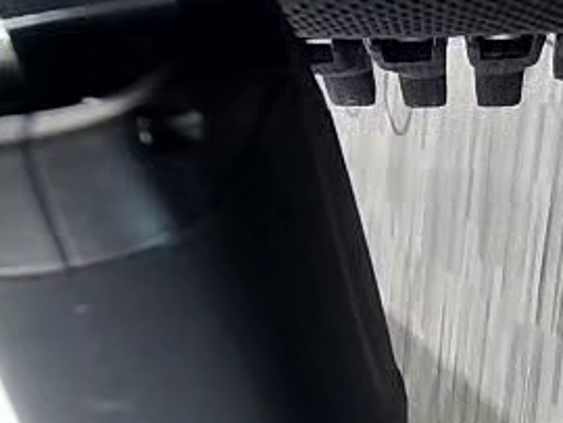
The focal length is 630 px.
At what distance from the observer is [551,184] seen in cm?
122.3

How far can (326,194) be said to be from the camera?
0.212 ft

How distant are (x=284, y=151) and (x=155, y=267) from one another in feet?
0.049

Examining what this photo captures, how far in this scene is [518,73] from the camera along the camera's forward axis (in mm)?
135

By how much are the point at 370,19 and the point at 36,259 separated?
0.041 meters

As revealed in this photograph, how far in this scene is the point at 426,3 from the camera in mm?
64

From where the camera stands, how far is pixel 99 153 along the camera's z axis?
0.053 m

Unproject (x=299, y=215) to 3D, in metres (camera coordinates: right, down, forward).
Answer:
(0.002, 0.000, 0.061)

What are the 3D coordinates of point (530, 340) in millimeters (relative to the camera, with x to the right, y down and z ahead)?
(540, 287, 1304)

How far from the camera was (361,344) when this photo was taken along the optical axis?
70 mm

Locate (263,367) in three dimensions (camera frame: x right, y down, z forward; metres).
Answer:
(-0.001, 0.015, 0.062)

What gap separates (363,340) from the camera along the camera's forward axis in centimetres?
7.1

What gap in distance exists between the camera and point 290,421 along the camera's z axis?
64mm

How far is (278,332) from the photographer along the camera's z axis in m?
0.062

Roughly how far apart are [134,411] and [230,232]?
0.019m
